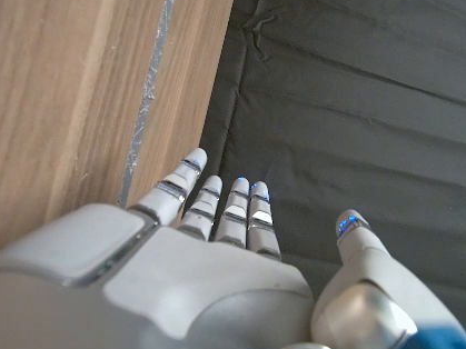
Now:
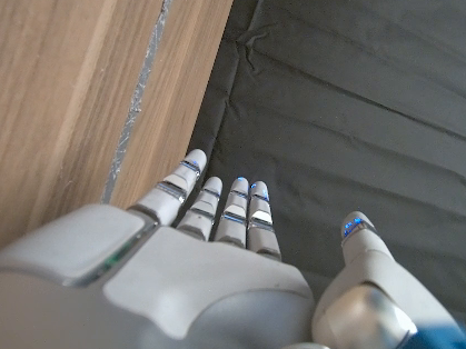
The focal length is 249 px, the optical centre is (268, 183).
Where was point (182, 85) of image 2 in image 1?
[193, 72]
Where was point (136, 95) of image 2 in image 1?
[148, 79]
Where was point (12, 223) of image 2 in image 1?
[27, 222]
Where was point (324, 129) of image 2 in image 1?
[340, 113]
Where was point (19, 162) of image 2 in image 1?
[29, 150]
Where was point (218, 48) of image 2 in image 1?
[225, 35]
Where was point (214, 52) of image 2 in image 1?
[221, 40]
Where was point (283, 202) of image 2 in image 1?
[301, 192]
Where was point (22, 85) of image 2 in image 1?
[26, 56]
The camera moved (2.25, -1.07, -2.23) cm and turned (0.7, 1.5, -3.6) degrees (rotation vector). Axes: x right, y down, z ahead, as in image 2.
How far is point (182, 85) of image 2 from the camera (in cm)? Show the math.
Same point in image 1: (193, 72)
Lens distortion: small, but non-square pixels can throw off triangulation
Depth ≈ 37.9 cm
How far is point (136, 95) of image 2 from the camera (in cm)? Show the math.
Same point in image 1: (148, 79)
Lens distortion: small, but non-square pixels can throw off triangulation
Depth ≈ 25.6 cm
